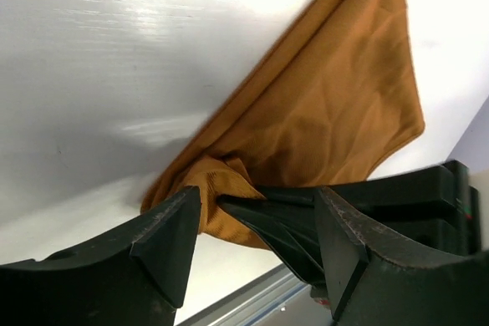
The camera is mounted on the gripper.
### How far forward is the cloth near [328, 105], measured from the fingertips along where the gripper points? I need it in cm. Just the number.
8.5

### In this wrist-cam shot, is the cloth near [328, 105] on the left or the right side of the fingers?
right

